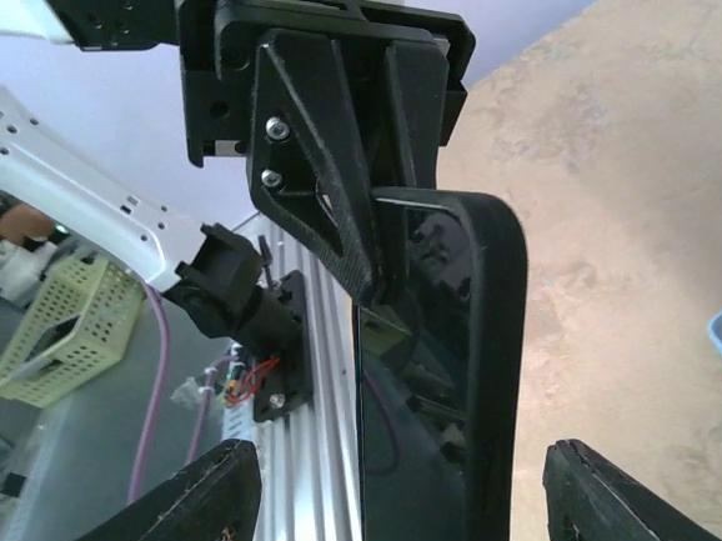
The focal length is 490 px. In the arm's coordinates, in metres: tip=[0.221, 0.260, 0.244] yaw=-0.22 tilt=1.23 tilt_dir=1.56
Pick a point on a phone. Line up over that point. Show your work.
Phone: at (440, 349)
Going straight down, the gripper lands at: (445, 497)
Offset right in the picture ~ 0.009 m
Offset up in the picture ~ 0.026 m
Picture right, in the arm's axes = (cos(yaw), sin(yaw)) = (cos(-0.22), sin(-0.22)) = (0.976, -0.218)
Picture up, in the arm's axes = (-sin(yaw), cos(yaw)) = (0.218, 0.976)
Move = offset right * picture right + offset up * picture up = 0.009 * (0.976, -0.218) + 0.026 * (0.218, 0.976) = (0.014, 0.023) m
Goal = tip + move = (0.221, 0.260) + (0.014, 0.023) = (0.235, 0.283) m
Distance to move = sqrt(0.014**2 + 0.023**2) = 0.027 m
Lined up to begin with (within 0.02 m)? 0.027 >= 0.02, so no
